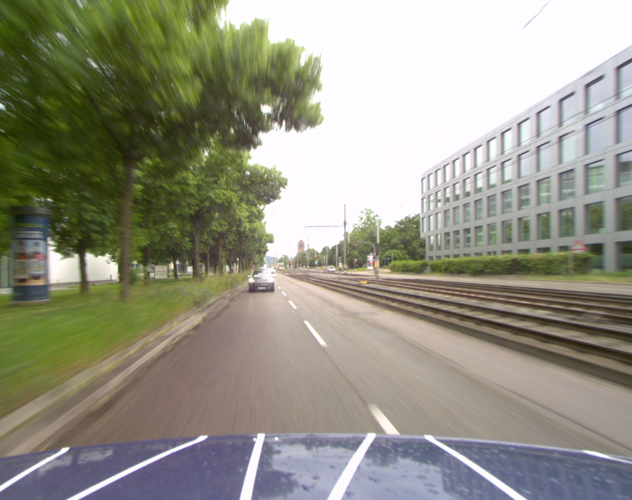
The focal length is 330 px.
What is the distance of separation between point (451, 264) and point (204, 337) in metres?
37.8

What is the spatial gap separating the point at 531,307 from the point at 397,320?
6.27 m

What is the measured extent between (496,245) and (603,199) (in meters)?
13.1

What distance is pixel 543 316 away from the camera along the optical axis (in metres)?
10.8

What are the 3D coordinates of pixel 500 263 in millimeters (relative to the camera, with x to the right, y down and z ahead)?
(16298, 1419, 33159)

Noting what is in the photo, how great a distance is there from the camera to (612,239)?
103ft

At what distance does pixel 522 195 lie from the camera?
41.4 metres

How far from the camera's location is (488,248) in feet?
152

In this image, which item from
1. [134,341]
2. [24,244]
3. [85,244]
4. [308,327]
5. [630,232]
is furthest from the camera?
[630,232]

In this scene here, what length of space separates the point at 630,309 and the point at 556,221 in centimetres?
2749

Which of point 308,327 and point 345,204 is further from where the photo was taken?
point 345,204

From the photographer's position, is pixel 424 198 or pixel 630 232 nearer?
pixel 630 232

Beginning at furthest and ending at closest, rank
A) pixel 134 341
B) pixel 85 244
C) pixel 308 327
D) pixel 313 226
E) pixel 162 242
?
pixel 313 226 → pixel 162 242 → pixel 85 244 → pixel 308 327 → pixel 134 341

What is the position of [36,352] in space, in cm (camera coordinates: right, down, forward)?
(-316, 115, 314)

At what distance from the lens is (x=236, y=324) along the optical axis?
30.6ft

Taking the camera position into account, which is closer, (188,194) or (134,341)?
(134,341)

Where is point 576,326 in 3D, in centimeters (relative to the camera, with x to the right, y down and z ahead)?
(649, 201, 954)

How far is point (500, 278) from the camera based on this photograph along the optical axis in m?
32.7

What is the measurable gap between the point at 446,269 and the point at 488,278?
26.5 feet

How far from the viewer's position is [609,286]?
2277 cm

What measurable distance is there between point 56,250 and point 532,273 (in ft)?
124

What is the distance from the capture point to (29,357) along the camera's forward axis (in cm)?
321

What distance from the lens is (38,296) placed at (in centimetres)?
1156
